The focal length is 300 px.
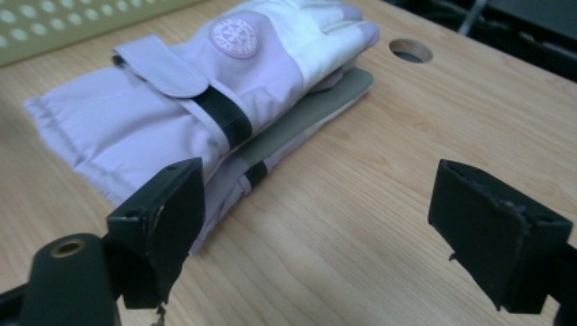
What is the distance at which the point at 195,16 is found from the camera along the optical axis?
334 mm

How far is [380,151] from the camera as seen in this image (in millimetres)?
233

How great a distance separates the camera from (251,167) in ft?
0.61

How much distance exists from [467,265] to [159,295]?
0.08 meters

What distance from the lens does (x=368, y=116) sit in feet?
0.84

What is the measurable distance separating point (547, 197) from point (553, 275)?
207 mm

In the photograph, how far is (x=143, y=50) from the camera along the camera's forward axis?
169 millimetres

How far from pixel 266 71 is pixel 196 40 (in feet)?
0.15

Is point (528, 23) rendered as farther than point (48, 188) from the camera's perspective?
Yes

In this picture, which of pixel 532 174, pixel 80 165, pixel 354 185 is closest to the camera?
pixel 80 165

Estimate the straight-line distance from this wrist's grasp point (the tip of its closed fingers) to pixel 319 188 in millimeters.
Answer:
96

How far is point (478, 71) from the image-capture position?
0.32 meters

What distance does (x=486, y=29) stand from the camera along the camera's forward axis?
1606mm

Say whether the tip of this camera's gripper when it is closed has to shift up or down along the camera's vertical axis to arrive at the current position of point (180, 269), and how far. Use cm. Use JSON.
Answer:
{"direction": "down", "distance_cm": 2.2}

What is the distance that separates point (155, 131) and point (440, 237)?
181 millimetres

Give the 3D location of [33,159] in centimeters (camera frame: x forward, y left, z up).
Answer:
(20.1, 17.5, 0.2)

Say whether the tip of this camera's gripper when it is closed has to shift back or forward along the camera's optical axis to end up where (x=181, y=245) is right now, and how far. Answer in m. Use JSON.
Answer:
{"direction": "back", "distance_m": 0.032}

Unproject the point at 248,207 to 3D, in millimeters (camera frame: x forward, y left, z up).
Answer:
(193, 26, -29)

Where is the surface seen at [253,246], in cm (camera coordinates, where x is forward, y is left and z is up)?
(17.8, 2.1, -5.1)

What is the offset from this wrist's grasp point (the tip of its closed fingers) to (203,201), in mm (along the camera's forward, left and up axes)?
(-17, 36, -6)

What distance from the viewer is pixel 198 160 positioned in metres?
0.09

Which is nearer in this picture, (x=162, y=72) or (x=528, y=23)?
(x=162, y=72)

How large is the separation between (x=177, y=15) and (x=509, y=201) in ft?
1.19

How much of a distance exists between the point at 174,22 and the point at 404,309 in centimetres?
34.3

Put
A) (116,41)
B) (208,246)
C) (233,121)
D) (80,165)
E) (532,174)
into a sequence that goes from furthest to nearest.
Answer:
1. (116,41)
2. (532,174)
3. (208,246)
4. (233,121)
5. (80,165)

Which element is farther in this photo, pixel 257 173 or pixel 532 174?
pixel 532 174

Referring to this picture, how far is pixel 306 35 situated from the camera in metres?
0.20
